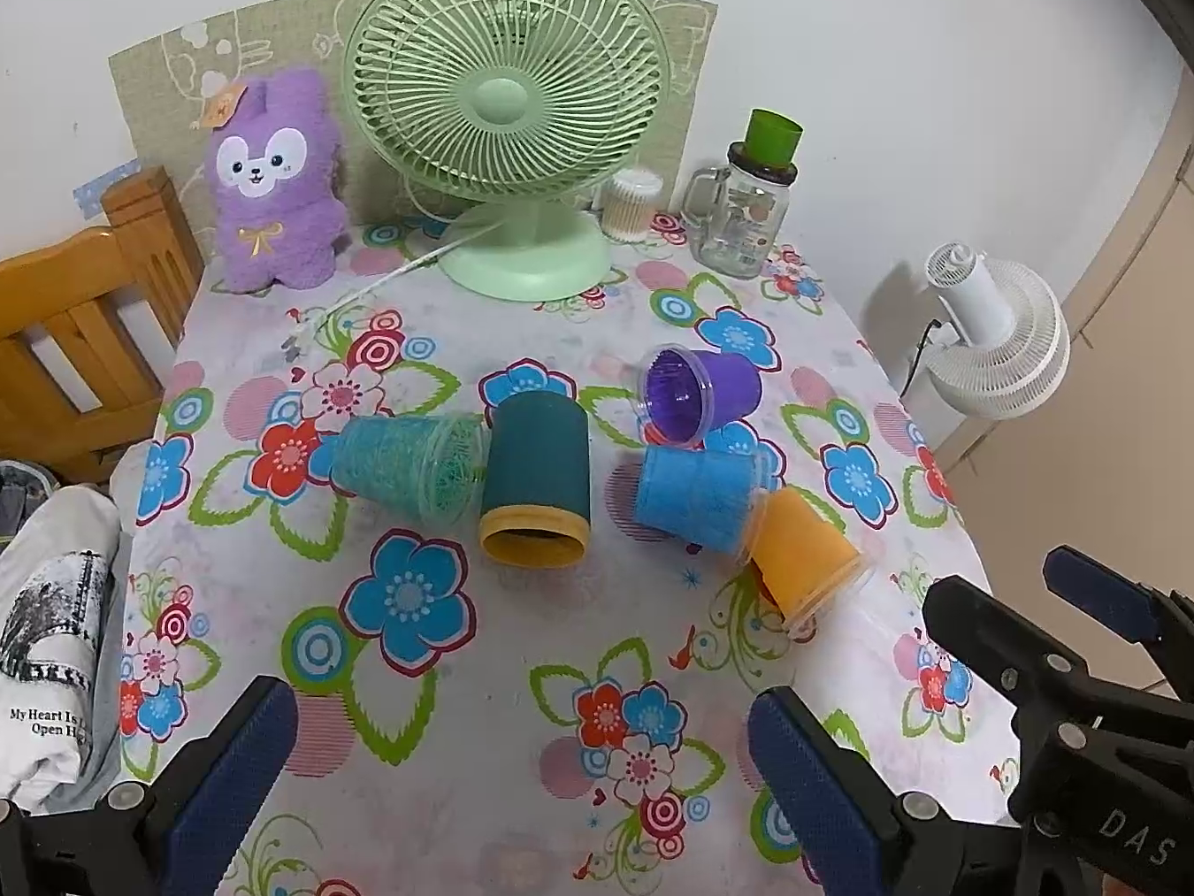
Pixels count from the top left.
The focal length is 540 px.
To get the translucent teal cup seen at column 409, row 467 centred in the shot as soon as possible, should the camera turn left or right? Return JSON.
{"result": "left"}
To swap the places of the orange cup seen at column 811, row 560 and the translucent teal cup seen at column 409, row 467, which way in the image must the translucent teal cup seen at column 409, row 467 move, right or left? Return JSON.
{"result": "right"}
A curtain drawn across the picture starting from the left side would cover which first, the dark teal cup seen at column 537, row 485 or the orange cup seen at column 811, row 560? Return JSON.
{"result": "the dark teal cup"}
